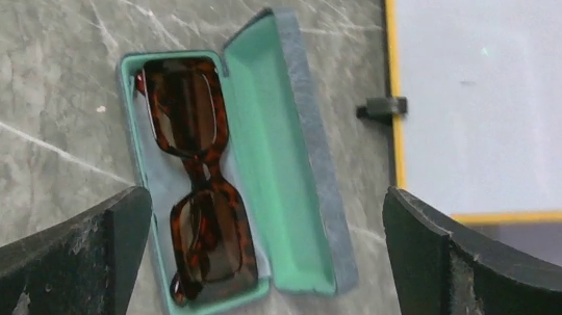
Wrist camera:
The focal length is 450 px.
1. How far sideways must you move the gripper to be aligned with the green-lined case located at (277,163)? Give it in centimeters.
right 0.1cm
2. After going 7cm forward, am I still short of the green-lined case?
yes
